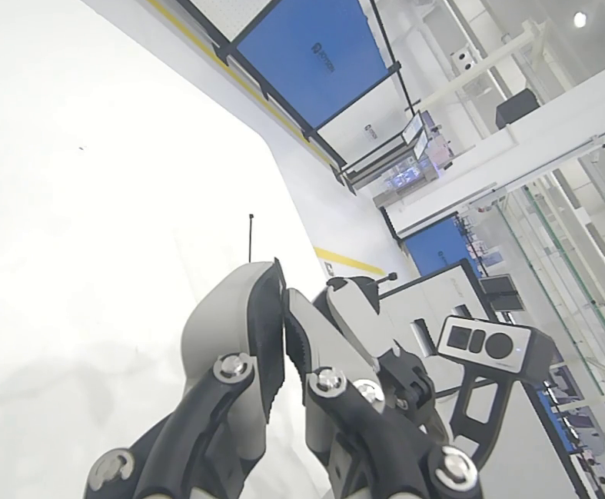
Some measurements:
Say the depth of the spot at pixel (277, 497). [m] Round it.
The spot at pixel (277, 497) sits about 0.28 meters away.
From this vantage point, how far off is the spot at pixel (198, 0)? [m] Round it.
Maybe 2.10 meters.
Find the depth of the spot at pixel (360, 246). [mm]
Depth: 3218 millimeters.
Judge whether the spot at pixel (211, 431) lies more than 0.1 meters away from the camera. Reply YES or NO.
NO
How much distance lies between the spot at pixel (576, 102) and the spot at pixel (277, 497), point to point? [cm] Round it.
About 403 centimeters.
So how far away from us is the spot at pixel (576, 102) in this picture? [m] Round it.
Close to 3.21 meters.
